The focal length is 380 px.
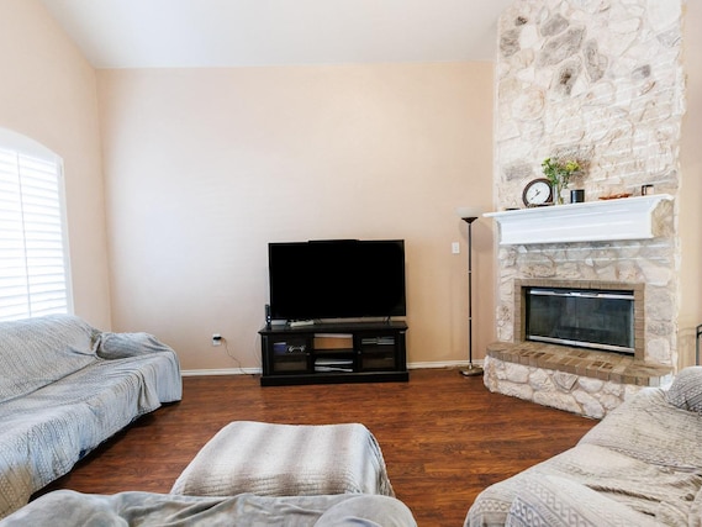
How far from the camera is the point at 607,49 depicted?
9.78 ft

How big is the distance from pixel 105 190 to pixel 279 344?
245cm

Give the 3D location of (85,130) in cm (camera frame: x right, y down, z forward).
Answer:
(-262, -132, 385)

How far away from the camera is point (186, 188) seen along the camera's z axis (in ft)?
13.2

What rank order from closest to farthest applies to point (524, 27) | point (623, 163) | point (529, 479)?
point (529, 479), point (623, 163), point (524, 27)

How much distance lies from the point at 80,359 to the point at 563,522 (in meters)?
3.34

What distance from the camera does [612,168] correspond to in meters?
2.98

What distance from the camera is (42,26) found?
338 centimetres

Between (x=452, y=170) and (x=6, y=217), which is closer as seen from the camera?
(x=6, y=217)

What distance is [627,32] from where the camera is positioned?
2.87 m

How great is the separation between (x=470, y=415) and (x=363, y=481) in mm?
1675

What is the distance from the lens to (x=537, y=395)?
10.00ft

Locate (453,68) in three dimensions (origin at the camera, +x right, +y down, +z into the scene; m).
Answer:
(1.08, -2.04, 3.95)

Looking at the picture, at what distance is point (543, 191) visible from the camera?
333 cm

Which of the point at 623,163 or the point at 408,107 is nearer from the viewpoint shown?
the point at 623,163

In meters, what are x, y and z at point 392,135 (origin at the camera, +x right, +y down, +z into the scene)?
(0.45, -1.35, 4.00)

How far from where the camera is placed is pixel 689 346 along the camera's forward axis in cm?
288

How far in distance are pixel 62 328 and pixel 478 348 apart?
380 cm

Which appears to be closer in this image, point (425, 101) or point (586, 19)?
point (586, 19)

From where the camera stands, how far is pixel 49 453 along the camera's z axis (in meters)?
2.02

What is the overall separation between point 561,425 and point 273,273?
2750 millimetres

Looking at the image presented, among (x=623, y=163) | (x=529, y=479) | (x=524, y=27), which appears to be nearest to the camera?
(x=529, y=479)

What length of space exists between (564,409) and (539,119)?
249cm
